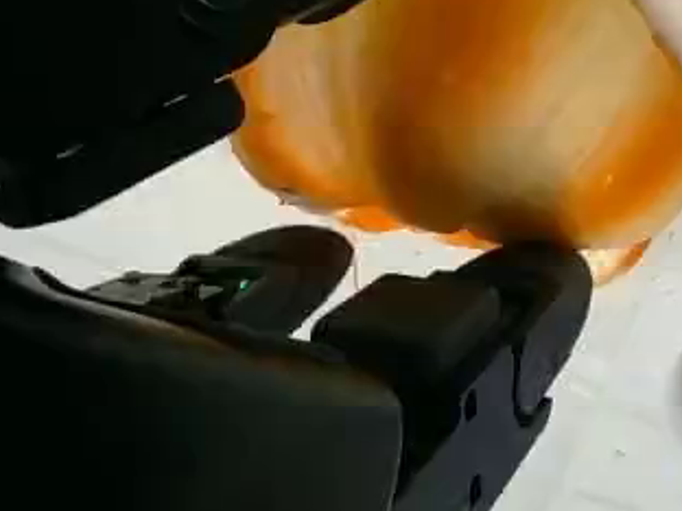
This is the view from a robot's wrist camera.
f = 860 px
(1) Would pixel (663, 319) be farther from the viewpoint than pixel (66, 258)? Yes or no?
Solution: no
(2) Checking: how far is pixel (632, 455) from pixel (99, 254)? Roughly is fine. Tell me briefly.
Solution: The 3D distance between pixel (632, 455) and pixel (99, 254) comes to 8 inches.
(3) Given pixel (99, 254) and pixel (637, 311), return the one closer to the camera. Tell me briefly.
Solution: Of pixel (99, 254) and pixel (637, 311), the shallower in depth is pixel (637, 311).
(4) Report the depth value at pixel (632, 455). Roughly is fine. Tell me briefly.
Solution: Measured from the camera, pixel (632, 455) is 12 inches away.
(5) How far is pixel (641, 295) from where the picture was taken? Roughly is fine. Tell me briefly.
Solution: The estimated depth of pixel (641, 295) from the camera is 9 inches.
